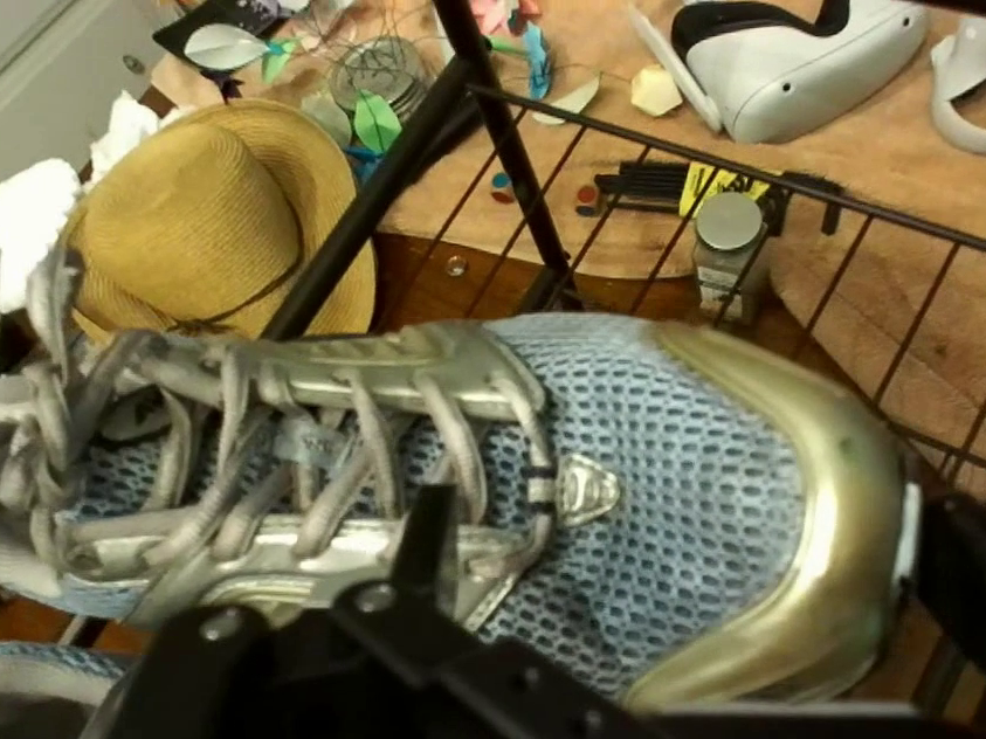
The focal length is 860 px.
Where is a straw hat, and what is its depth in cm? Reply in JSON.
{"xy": [201, 223], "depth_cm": 66.2}
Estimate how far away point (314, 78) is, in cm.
79.0
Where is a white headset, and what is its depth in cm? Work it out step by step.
Position in the image: (820, 69)
Edges: (670, 71), (901, 71)
Apparent span = 901 - 670 = 231 px
True span ~ 17.2 cm
Depth = focal length * true span / apparent span = 860 * 17.2 / 231 = 64.0 cm
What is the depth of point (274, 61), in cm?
77.6
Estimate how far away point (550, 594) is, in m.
0.17
